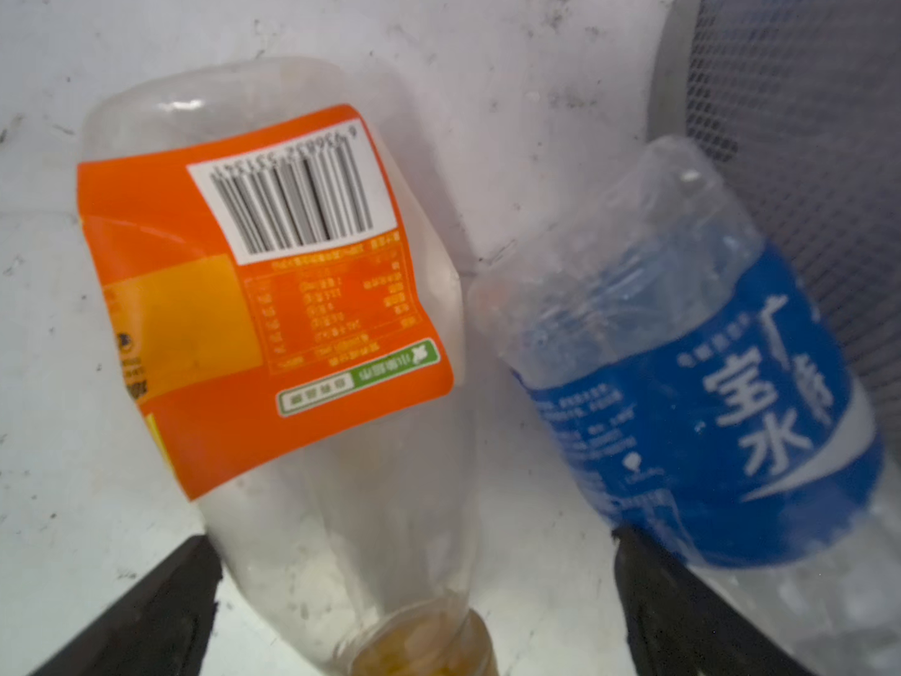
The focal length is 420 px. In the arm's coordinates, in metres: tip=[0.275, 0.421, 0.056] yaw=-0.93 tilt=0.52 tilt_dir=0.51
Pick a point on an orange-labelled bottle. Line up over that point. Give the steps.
Orange-labelled bottle: at (275, 314)
Going straight down, the gripper lands at: (399, 495)
Gap right in the image ≈ -0.029 m
Gap up in the image ≈ 0.050 m
Image right, in the arm's axes = (cos(yaw), sin(yaw)) = (cos(-0.93), sin(-0.93)) = (0.598, -0.802)
Image up, in the arm's axes = (-sin(yaw), cos(yaw)) = (0.802, 0.598)
Move = gap right * image right + gap up * image up = -0.029 * (0.598, -0.802) + 0.050 * (0.802, 0.598) = (0.023, 0.053) m
Target = tip + move = (0.275, 0.421) + (0.023, 0.053) = (0.298, 0.474) m
Length of the move = sqrt(0.023^2 + 0.053^2) = 0.058 m
Lined up before the move (within 0.02 m)? 0.058 >= 0.02, so no
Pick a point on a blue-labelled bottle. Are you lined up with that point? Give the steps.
Blue-labelled bottle: at (694, 405)
Going straight down, the gripper lands at: (399, 495)
Gap right in the image ≈ 0.049 m
Gap up in the image ≈ 0.034 m
Image right, in the arm's axes = (cos(yaw), sin(yaw)) = (cos(-0.93), sin(-0.93)) = (0.598, -0.802)
Image up, in the arm's axes = (-sin(yaw), cos(yaw)) = (0.802, 0.598)
Move = gap right * image right + gap up * image up = 0.049 * (0.598, -0.802) + 0.034 * (0.802, 0.598) = (0.057, -0.019) m
Target = tip + move = (0.275, 0.421) + (0.057, -0.019) = (0.332, 0.402) m
Length of the move = sqrt(0.057^2 + (-0.019)^2) = 0.060 m
Lined up (within 0.02 m)? 0.060 >= 0.02, so no
